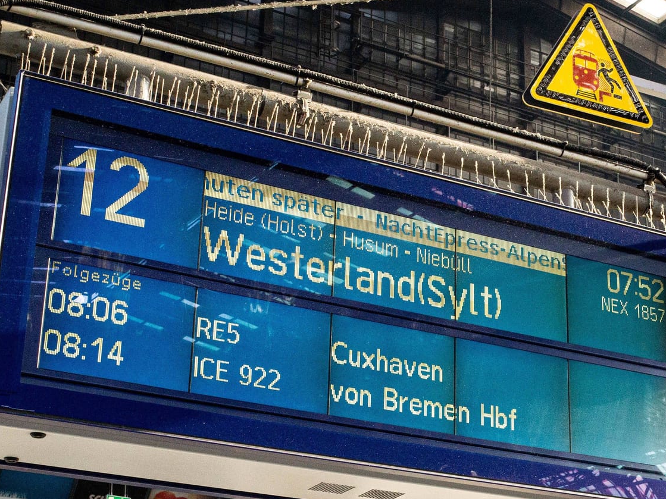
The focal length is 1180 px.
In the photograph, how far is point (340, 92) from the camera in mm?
6660

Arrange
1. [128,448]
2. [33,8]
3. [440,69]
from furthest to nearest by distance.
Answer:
[440,69], [33,8], [128,448]

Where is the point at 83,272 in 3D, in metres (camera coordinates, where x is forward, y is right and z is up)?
(5.04, -1.07, -0.10)

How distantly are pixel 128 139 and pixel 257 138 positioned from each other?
655 mm

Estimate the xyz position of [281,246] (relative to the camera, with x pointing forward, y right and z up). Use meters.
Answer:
(5.62, -0.24, 0.01)

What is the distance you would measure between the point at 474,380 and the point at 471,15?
17.6 meters

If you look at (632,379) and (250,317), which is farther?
(632,379)

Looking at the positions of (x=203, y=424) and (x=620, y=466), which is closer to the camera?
(x=203, y=424)

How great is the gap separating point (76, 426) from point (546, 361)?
2.48 metres

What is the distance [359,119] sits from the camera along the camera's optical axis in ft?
22.0

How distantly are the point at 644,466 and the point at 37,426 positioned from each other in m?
3.17

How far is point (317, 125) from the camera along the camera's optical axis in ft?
21.7

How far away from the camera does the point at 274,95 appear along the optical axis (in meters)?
6.51

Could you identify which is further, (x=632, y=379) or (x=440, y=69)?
(x=440, y=69)

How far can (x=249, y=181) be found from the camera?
5672 millimetres

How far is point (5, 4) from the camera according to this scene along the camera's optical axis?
18.8ft

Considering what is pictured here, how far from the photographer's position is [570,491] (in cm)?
579

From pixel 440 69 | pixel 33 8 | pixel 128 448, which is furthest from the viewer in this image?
pixel 440 69

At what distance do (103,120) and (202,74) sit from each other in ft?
3.88

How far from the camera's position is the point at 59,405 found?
15.6 ft

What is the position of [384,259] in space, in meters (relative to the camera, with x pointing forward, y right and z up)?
(5.87, 0.26, -0.05)

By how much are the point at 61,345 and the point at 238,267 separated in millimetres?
943

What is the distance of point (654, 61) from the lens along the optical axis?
78.3 feet
